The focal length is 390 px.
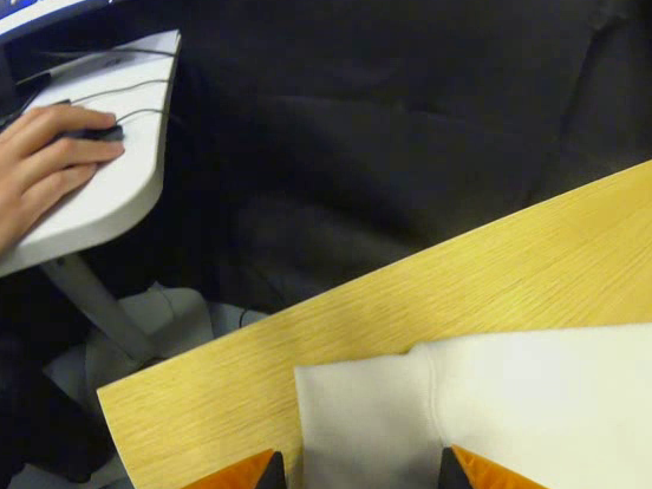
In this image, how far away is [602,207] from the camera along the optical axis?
0.252 m

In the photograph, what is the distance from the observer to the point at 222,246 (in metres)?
0.968

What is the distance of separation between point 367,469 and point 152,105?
367mm

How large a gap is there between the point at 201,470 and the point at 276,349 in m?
0.072

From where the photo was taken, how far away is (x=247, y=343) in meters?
0.166

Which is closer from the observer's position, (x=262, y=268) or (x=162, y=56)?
(x=162, y=56)

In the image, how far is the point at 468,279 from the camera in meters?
0.194

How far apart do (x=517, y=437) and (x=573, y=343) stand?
0.225 feet

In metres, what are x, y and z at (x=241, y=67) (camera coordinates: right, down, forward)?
(-0.152, -0.353, 0.584)

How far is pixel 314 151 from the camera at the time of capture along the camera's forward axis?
2.369ft

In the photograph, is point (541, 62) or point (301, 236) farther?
point (301, 236)

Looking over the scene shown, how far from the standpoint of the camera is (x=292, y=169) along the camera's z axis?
2.492ft

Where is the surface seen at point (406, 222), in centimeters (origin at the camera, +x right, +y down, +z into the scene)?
(17.9, -5.9, 83.3)

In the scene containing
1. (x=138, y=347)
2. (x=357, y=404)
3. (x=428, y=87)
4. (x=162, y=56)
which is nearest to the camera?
(x=357, y=404)

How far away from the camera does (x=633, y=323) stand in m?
0.175

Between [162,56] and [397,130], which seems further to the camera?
[397,130]

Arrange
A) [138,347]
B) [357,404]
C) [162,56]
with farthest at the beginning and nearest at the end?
[138,347] → [162,56] → [357,404]

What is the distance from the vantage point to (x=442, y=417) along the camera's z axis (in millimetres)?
139

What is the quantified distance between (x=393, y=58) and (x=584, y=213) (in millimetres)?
453

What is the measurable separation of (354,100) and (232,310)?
2.608 ft

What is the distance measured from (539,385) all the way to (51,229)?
12.16 inches

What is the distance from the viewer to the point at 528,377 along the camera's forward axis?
0.492 ft

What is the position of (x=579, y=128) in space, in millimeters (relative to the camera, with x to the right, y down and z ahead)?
(463, -277, 572)
